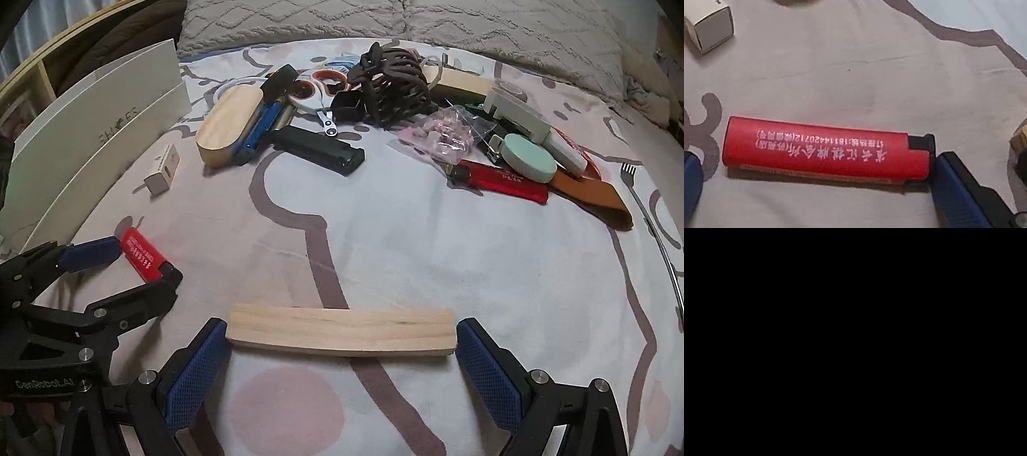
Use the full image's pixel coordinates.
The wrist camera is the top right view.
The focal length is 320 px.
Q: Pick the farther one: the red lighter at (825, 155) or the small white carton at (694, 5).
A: Looks like the small white carton.
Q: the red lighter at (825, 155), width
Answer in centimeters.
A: 1.9 cm wide.
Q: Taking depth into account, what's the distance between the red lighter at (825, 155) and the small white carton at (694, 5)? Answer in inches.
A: Close to 3.3 in.
